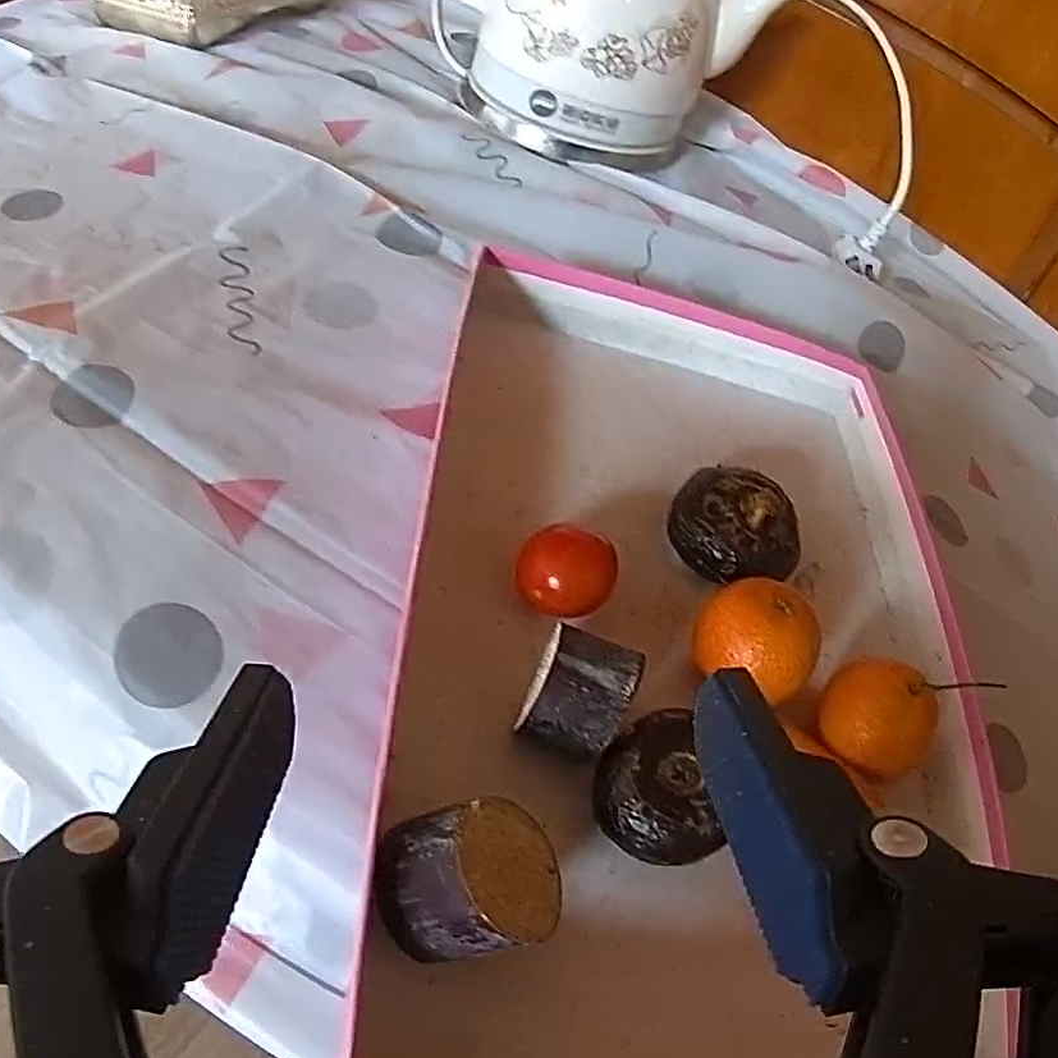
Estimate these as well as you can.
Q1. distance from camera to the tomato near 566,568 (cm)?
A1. 22.1

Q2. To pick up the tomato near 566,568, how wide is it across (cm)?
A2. 3.0

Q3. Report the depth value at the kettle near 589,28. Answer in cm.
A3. 40.1

